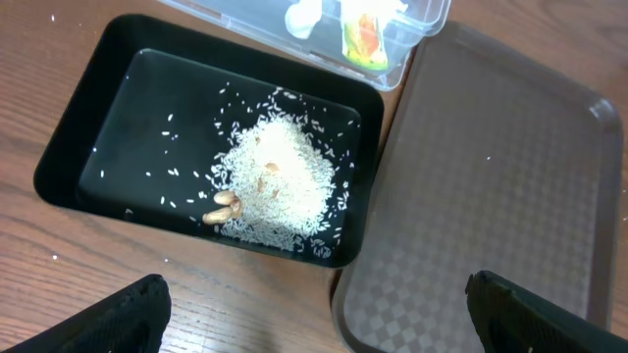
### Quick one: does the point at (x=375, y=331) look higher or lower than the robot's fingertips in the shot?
In the shot, the point at (x=375, y=331) appears lower than the robot's fingertips.

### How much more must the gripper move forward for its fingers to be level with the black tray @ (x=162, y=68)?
Estimated 10.7 in.

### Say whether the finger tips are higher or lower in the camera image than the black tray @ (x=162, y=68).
The finger tips are lower in the camera image.

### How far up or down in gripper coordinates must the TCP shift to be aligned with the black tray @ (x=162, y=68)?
Move the gripper 1.2 in up.

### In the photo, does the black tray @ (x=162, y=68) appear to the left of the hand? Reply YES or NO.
YES

